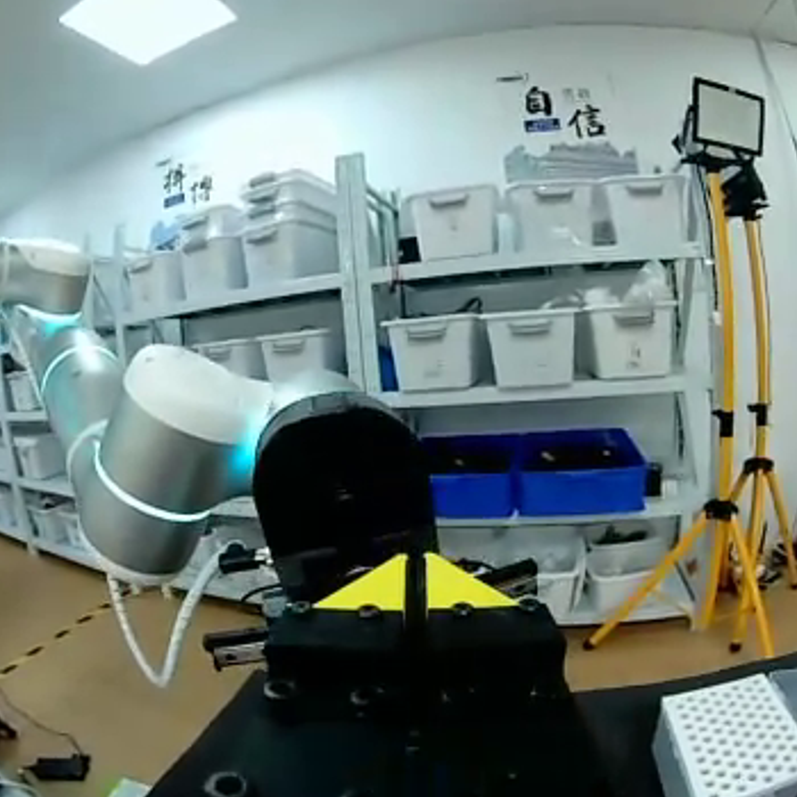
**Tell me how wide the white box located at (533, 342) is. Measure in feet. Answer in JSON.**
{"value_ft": 0.8}

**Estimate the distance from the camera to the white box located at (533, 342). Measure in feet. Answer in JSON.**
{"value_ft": 4.6}

